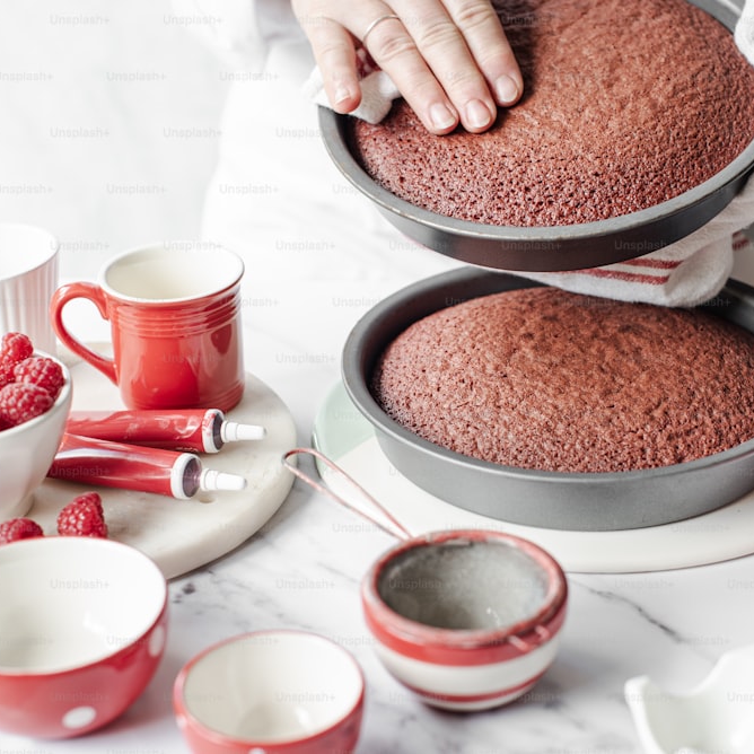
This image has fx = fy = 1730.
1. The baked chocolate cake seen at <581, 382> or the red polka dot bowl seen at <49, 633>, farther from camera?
the baked chocolate cake
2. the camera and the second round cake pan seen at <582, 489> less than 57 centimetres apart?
nope
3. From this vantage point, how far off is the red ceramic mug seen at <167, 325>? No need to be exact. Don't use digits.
eighty-seven centimetres
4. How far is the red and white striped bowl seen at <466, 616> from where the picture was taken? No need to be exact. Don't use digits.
seventy-one centimetres
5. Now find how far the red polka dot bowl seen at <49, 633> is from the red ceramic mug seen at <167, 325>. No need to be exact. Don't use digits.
twenty centimetres
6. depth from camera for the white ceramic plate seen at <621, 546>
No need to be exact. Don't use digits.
seventy-nine centimetres
